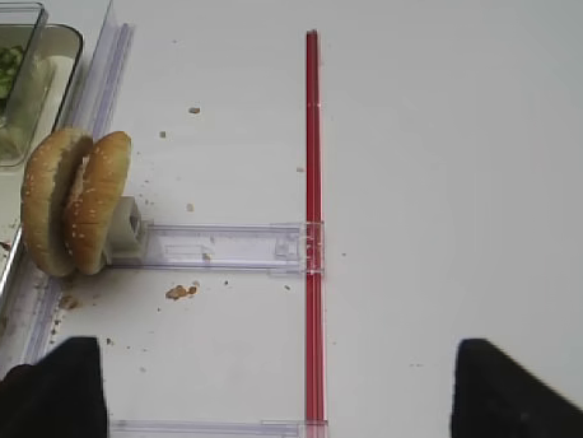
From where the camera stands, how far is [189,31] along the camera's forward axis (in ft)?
1.805

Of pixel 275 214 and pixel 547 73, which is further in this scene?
pixel 547 73

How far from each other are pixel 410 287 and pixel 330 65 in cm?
22.0

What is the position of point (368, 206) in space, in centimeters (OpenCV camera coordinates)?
(5.4, -0.8, 43.4)

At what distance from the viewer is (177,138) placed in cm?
47.1

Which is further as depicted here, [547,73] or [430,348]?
[547,73]

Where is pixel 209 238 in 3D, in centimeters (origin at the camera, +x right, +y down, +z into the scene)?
(-5.5, 1.3, 41.5)

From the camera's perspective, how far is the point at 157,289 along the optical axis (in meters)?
0.391

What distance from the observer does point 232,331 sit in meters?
0.375

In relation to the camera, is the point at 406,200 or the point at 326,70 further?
the point at 326,70

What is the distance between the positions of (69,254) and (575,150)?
365mm

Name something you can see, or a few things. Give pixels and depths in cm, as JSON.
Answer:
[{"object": "seeded buns", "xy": [74, 200], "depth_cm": 34.1}]

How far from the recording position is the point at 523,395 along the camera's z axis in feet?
0.310

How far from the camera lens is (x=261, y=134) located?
47.5cm

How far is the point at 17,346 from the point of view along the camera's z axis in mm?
367

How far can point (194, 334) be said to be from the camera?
0.374 metres

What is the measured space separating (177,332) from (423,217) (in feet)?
0.599

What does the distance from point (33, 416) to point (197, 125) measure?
406mm
